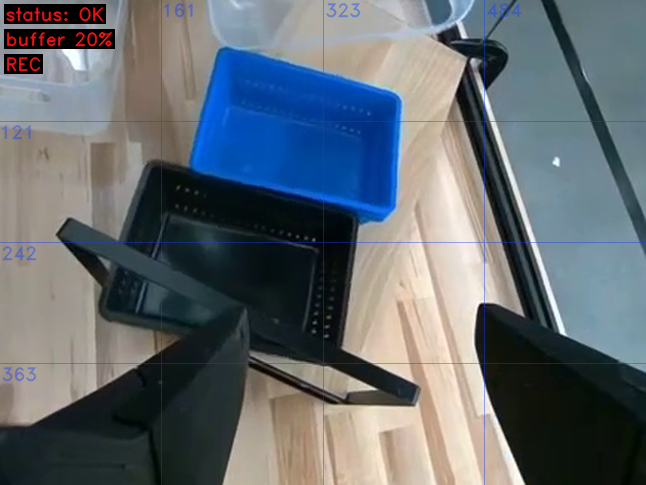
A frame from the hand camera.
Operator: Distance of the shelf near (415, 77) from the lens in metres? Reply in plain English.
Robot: Looks like 0.52 m.
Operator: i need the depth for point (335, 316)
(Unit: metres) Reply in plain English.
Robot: It's 0.34 m away.
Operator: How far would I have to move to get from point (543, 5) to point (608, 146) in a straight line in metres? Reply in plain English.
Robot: Straight line: 0.75 m.
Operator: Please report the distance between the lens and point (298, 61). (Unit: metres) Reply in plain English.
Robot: It's roughly 0.49 m from the lens.
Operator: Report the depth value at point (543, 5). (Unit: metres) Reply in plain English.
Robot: It's 2.22 m away.
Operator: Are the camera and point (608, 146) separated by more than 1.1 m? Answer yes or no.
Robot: yes
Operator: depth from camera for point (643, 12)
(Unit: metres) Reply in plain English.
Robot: I'd estimate 2.42 m.
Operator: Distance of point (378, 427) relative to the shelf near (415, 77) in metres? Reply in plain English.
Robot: Estimated: 0.36 m.
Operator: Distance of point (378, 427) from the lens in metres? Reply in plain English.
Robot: Somewhere near 0.42 m.
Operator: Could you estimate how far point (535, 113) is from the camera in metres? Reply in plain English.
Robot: 1.95 m.
